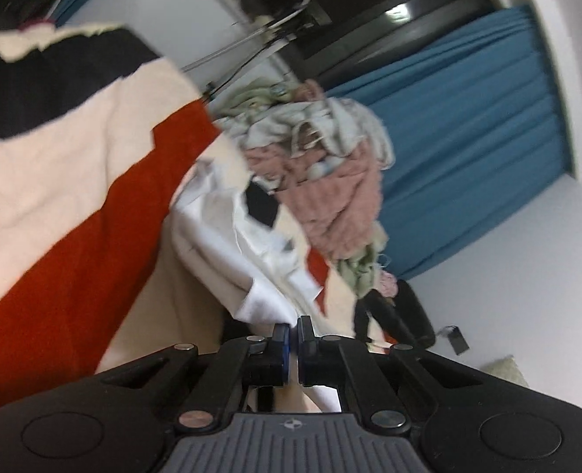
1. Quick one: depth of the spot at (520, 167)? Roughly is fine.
186cm
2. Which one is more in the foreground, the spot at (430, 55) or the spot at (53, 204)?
the spot at (53, 204)
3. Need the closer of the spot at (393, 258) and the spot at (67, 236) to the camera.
the spot at (67, 236)
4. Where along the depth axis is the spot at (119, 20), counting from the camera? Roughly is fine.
124cm
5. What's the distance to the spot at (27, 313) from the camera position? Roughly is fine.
13cm
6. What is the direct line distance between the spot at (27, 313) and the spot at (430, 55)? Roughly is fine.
189cm
